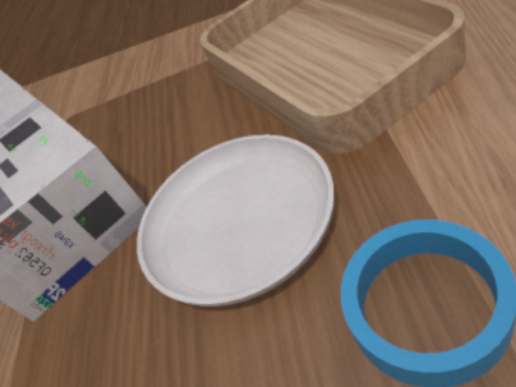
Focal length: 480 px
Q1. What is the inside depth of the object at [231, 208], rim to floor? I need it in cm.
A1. 1.6 cm

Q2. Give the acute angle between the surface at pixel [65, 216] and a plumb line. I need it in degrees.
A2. 0 deg

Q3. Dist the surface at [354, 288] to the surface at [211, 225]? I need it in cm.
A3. 14.1 cm

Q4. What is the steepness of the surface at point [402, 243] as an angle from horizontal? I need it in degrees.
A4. 89 deg

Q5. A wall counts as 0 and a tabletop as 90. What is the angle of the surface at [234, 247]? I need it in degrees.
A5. 90 deg

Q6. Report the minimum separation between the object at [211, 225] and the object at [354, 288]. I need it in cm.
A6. 2.9 cm

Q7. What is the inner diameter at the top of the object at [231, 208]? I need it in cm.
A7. 14.9 cm

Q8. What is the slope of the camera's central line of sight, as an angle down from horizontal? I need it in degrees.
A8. 44 deg

